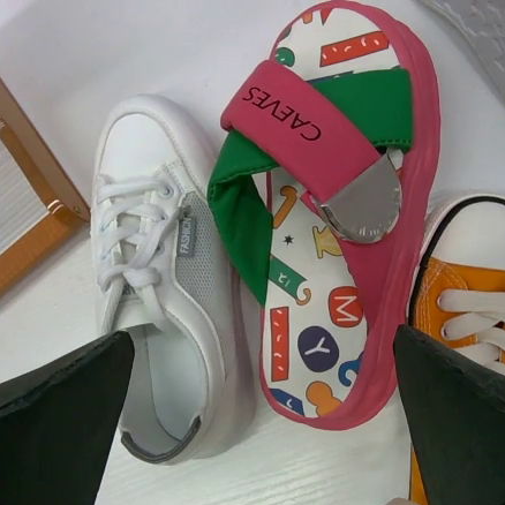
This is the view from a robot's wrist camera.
Input: Please say if the orange sneaker seen at (x=477, y=334) is on the left or right of the tool.
Output: right
Input: Relative to my fingertips, how far to the side is the white sneaker seen at (x=155, y=277)?
Output: left by 6.0 cm
Input: What forward advance puts the fingertips level with the orange sneaker seen at (x=477, y=334)?
Output: 4.8 cm
Input: Is the pink shoe leftwards compared to the claw?
Output: no
Input: Moving forward 4 cm along where it's aimed, does the hand stay short of the pink shoe?
Output: yes
Input: Ignoring left-right and up-down, how far ahead of the fingers along the gripper's pointing direction is the white sneaker seen at (x=155, y=277)?
Output: 7.8 cm
